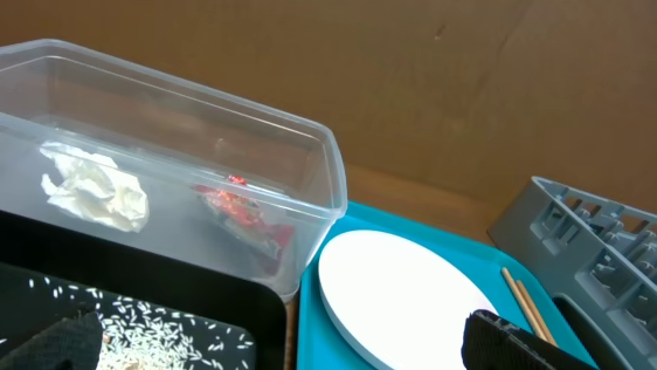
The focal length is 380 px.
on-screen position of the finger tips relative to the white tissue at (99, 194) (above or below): Below.
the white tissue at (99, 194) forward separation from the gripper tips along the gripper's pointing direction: 17.3 centimeters.
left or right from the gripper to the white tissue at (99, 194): Left.
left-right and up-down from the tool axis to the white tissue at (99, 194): Left by 13.3 centimeters, then down by 5.1 centimeters.
